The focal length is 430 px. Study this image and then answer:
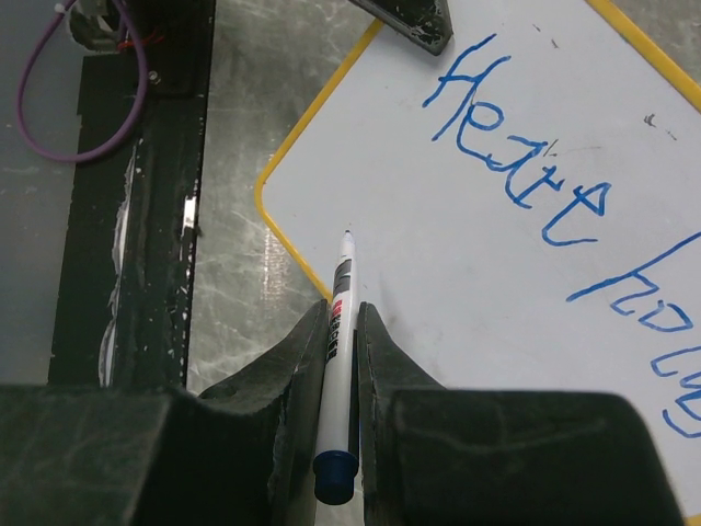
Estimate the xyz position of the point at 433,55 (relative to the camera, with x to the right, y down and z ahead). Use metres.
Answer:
(0.039, -0.107, 0.223)

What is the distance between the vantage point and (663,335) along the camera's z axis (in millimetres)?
205

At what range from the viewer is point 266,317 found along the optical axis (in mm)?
373

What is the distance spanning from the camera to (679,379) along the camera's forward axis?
20.5 centimetres

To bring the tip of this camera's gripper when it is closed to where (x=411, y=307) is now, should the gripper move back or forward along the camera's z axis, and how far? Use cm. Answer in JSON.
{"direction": "forward", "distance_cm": 11.5}

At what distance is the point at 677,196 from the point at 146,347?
386 mm

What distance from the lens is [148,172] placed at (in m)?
0.40

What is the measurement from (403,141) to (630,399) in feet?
0.59

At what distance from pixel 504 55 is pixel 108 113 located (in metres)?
0.38

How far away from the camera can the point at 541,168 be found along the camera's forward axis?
0.699 ft

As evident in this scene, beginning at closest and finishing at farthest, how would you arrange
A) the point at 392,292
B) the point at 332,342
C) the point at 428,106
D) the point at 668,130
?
the point at 332,342, the point at 668,130, the point at 428,106, the point at 392,292

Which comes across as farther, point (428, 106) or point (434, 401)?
point (428, 106)

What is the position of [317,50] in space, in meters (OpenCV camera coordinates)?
(-0.042, -0.210, 0.428)

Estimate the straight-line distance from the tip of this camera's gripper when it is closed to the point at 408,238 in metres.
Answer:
0.12

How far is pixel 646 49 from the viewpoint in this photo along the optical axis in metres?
0.18

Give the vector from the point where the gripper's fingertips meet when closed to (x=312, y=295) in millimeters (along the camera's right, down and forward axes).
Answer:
(-35, 12, 227)

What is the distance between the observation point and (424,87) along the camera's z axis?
9.03 inches

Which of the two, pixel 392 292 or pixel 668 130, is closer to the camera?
pixel 668 130

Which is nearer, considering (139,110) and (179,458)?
(179,458)

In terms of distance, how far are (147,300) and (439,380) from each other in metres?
0.26

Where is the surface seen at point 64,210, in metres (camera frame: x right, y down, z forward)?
(-0.274, -0.046, 0.395)

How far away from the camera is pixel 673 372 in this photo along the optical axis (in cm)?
20.6

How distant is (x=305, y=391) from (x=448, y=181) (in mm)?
175

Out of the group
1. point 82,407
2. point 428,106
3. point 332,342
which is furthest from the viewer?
point 428,106

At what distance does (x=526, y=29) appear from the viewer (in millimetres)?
201

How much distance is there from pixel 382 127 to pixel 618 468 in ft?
0.77

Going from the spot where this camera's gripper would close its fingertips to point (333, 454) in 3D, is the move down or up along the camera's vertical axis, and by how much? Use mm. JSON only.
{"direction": "down", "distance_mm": 23}
